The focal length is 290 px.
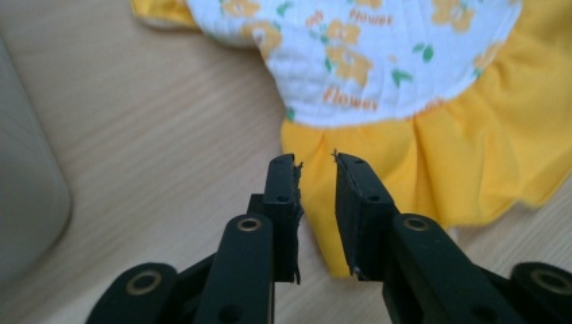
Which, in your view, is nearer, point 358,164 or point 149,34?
point 358,164

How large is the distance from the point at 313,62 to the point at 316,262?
10.5 centimetres

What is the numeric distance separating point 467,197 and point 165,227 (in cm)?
15.1

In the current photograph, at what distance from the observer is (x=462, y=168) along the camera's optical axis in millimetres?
148

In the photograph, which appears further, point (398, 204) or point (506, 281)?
point (398, 204)

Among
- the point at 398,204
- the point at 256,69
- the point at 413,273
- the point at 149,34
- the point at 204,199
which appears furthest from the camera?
the point at 149,34

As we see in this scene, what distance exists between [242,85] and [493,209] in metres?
0.159

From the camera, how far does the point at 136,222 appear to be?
151 mm

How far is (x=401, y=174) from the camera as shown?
0.141 meters

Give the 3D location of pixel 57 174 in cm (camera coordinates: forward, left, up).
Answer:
(15.4, 12.1, -0.7)

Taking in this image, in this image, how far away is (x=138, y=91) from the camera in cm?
19.4

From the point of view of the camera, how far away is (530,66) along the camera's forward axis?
0.576 feet

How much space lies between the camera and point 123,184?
16.1cm

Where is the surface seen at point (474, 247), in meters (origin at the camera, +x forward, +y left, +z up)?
(0.140, -0.091, -0.041)

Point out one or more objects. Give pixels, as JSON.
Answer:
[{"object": "yellow hem", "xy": [378, 162]}]

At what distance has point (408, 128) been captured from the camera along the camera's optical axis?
15.9cm

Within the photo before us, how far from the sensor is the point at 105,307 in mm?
52

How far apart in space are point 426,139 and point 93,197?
0.183 meters
